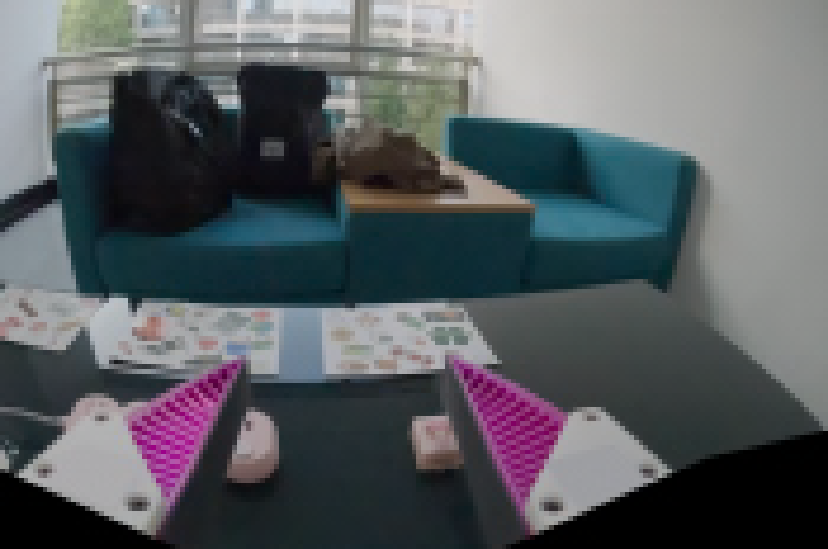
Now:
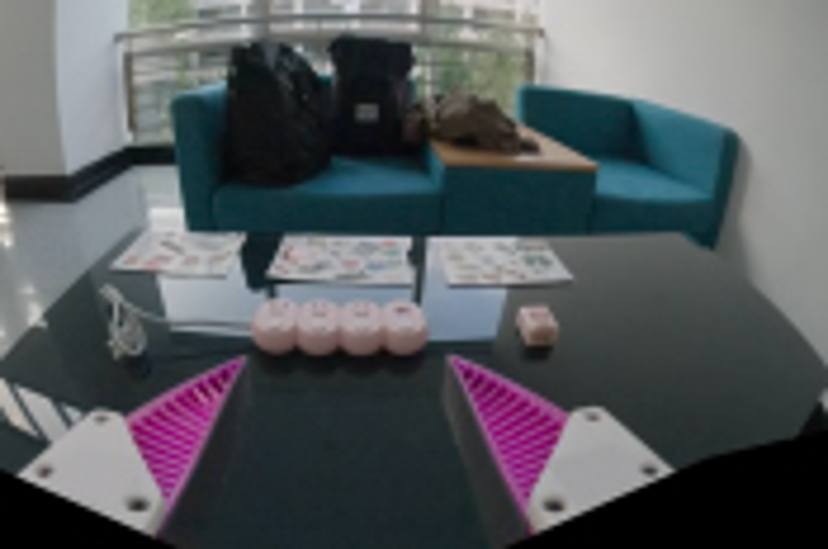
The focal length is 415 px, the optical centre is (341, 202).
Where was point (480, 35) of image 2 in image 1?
[417, 66]
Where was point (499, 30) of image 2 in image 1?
[433, 59]
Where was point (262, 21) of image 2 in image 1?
[187, 49]
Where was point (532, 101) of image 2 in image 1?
[461, 134]
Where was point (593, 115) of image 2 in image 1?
[530, 147]
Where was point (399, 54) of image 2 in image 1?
[313, 83]
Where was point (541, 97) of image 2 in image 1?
[471, 128]
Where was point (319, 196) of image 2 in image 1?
[206, 246]
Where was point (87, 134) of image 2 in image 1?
[9, 165]
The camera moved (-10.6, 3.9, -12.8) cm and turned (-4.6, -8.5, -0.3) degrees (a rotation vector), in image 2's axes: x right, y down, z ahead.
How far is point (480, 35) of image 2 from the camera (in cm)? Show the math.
Match in image 1: (417, 66)
Lens distortion: too large to triangulate
Estimated depth ≈ 275.9 cm
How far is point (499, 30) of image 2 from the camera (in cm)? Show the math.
Match in image 1: (433, 59)
Lens distortion: too large to triangulate
Estimated depth ≈ 271.9 cm
